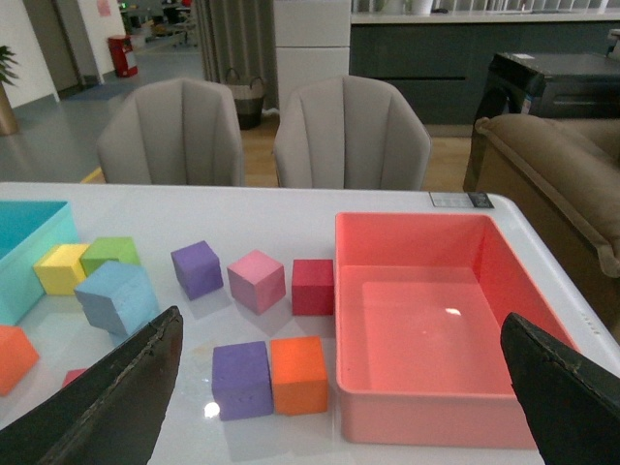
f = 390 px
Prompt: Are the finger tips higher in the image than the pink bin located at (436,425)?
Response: Yes.

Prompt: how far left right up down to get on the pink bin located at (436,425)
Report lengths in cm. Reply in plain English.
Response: To point right at the pink bin, I need to shift 11.7 cm to the right and 28.4 cm down.

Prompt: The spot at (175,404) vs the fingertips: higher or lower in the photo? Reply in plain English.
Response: The spot at (175,404) is lower in the photo.

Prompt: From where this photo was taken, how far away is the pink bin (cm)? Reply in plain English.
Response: The distance between the lens and the pink bin is 38.1 cm.

